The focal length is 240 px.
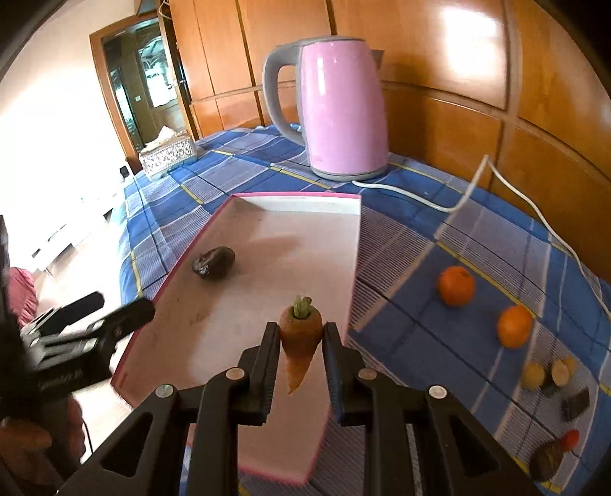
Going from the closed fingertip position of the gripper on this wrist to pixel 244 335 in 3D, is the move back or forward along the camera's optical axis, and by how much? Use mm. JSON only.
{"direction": "forward", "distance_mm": 71}

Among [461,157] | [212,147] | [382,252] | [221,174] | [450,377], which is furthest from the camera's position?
[212,147]

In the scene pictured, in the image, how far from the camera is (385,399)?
62mm

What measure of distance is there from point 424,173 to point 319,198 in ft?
0.73

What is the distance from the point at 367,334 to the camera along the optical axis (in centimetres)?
18.8

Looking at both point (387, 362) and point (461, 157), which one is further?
point (461, 157)

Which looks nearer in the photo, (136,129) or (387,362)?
(387,362)

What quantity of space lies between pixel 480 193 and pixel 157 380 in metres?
0.52

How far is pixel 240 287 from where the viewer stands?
0.780ft

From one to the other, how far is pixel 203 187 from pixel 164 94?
4.14 m

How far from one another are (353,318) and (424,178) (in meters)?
0.30

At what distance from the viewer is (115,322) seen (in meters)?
0.10

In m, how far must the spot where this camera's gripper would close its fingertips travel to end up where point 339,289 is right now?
0.10

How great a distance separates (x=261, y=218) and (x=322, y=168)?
0.455 ft

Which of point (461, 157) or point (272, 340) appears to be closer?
point (272, 340)

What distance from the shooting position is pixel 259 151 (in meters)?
0.53

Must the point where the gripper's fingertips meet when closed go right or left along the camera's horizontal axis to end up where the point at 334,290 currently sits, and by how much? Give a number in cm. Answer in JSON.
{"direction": "right", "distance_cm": 3.1}

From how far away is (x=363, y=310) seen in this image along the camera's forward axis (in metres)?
0.20

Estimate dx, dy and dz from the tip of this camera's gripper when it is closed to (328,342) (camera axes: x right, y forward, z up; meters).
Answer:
(0.011, -0.030, 0.003)

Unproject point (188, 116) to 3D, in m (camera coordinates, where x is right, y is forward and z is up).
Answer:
(-0.942, 1.513, 1.259)

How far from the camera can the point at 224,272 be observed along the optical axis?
0.839ft

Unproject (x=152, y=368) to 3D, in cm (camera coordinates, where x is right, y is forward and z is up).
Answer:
(-14.6, 18.2, -10.1)

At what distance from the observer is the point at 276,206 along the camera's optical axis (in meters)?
0.32

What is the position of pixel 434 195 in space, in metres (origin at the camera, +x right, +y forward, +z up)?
(0.209, 0.312, 0.111)

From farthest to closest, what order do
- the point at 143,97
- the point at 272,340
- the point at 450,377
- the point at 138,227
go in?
the point at 143,97
the point at 138,227
the point at 450,377
the point at 272,340

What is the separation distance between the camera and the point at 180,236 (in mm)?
327

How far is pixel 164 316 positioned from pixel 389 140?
525 millimetres
